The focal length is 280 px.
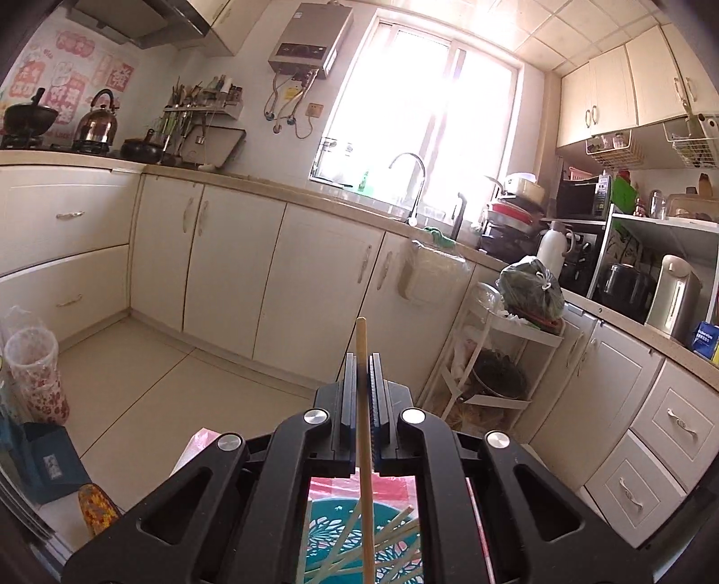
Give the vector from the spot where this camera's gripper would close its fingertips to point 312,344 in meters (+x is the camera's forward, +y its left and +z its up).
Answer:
(0.956, 0.182, -0.177)

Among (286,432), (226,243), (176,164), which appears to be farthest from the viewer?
(176,164)

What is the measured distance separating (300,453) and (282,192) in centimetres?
100.2

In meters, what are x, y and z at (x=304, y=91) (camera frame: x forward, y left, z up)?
(1.244, 0.302, 1.134)

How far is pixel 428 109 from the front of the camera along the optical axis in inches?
54.64

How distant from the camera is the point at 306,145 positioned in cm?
138.4

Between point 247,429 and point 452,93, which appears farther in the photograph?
point 452,93

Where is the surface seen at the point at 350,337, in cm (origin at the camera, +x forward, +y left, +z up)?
(107.1, 2.8, -17.6)

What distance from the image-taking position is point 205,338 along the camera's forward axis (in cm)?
109.9

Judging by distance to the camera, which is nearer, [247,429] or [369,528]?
[369,528]

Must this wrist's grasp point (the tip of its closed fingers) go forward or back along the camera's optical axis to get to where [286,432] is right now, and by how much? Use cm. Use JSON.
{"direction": "back", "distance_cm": 6.2}

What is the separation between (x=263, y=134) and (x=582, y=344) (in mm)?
1833

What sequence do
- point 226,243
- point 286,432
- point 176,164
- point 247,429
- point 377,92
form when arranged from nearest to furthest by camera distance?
1. point 286,432
2. point 247,429
3. point 226,243
4. point 176,164
5. point 377,92

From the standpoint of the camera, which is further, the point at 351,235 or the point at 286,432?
the point at 351,235

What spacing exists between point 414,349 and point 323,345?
1.184 ft

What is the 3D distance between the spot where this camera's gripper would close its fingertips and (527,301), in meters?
0.833

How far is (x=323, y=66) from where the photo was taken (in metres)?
1.114

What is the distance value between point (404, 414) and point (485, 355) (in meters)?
1.077

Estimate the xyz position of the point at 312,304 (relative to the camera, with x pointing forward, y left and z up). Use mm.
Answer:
(1041, 170, -48)

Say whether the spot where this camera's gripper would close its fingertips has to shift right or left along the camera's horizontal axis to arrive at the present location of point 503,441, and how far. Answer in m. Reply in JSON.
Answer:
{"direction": "right", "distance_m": 0.040}

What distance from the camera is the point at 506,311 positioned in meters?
0.798

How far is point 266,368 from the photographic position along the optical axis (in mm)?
1130

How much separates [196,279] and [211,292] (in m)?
0.091

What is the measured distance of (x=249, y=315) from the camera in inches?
41.75

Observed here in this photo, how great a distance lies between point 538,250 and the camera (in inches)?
42.50

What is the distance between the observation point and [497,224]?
1.275 m

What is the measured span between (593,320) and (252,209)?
4.259ft
